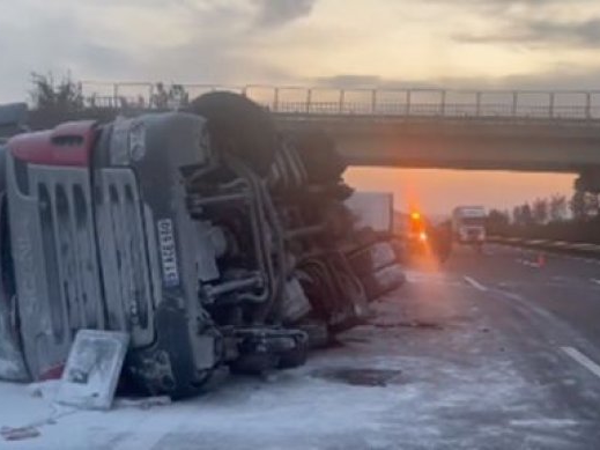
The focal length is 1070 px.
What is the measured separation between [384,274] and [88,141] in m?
5.59

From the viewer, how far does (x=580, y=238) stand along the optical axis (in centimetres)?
5440

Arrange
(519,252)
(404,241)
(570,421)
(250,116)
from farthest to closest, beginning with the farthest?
(519,252) → (404,241) → (250,116) → (570,421)

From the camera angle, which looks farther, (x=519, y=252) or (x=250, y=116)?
(x=519, y=252)

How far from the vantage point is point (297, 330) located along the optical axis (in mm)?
9283

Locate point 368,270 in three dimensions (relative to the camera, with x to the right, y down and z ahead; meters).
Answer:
(0.79, 0.52, 12.38)

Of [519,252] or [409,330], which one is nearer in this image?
[409,330]

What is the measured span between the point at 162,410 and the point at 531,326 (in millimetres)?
6760

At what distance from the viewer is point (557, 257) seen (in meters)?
40.7

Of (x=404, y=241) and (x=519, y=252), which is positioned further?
(x=519, y=252)

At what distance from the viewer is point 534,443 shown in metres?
6.48

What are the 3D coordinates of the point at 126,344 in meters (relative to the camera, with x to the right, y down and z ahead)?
(-1.25, 0.86, 7.65)

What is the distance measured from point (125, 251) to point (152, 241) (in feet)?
0.79

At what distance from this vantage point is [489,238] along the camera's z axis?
66548 millimetres

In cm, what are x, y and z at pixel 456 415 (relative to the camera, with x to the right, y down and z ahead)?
(106, 130, 728)

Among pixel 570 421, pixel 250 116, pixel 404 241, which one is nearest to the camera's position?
pixel 570 421

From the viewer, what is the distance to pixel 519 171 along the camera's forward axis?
2153 inches

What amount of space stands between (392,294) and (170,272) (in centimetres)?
1053

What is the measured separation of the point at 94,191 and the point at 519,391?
3.58m

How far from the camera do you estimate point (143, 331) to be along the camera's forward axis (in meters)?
7.67

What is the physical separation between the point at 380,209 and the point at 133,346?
64.8 ft

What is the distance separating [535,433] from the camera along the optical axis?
6.76 meters

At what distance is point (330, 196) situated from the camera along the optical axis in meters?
11.5
